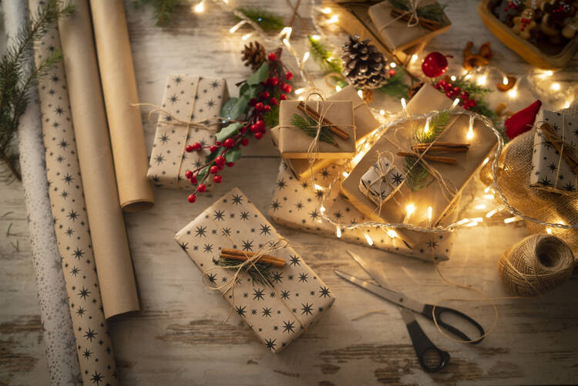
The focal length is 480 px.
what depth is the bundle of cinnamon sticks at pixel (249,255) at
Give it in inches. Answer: ~25.2 in
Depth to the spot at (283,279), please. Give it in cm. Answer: ~63.7 cm
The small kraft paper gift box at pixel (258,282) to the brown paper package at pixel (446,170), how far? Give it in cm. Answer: ~28.9 cm
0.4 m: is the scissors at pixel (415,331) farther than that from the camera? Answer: yes
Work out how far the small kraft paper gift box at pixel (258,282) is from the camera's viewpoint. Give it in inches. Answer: ~25.0 in
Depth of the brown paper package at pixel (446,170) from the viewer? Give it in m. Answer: ~0.643 m
